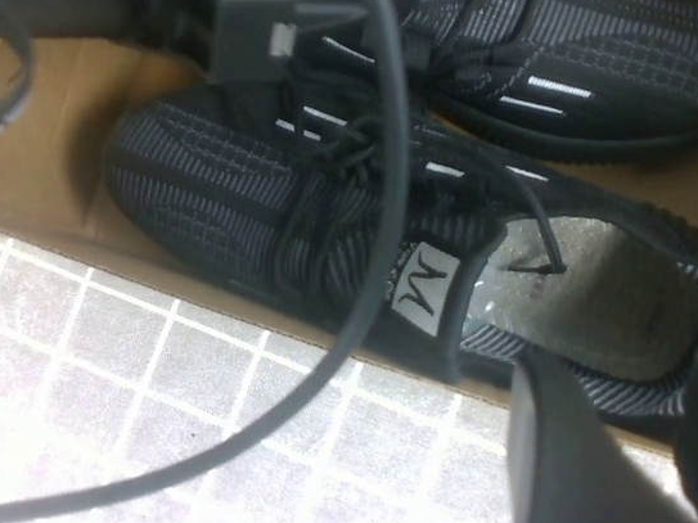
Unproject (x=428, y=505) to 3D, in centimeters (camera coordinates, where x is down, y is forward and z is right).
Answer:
(11.2, 35.8, 3.6)

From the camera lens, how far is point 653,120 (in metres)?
0.317

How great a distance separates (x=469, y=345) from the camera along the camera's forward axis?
9.93 inches

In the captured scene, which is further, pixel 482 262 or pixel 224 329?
pixel 224 329

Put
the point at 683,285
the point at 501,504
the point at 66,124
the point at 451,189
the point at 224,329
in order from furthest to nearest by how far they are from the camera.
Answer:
the point at 224,329 → the point at 66,124 → the point at 451,189 → the point at 683,285 → the point at 501,504

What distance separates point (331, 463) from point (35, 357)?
0.526 ft

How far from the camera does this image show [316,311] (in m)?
0.293

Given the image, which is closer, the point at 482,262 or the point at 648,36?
the point at 482,262

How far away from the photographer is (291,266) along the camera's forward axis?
295 millimetres

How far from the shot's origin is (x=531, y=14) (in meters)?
0.302

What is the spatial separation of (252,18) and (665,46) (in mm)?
193

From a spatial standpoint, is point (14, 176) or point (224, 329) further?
point (224, 329)

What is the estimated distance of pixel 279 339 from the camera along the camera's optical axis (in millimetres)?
375

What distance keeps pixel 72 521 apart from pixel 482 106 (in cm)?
27.7

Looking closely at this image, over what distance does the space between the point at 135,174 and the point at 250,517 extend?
0.172 m

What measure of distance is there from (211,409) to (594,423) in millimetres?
312

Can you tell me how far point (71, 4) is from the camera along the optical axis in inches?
7.87

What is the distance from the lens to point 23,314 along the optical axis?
1.297 ft

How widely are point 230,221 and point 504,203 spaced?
10.8cm

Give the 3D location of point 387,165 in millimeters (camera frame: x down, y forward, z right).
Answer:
(-35, 280, 14)

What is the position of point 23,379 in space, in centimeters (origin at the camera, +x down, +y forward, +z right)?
(6.0, 39.2, -16.5)

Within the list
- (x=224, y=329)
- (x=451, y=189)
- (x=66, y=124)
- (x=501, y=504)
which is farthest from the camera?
(x=224, y=329)

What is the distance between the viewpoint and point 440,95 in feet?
1.070
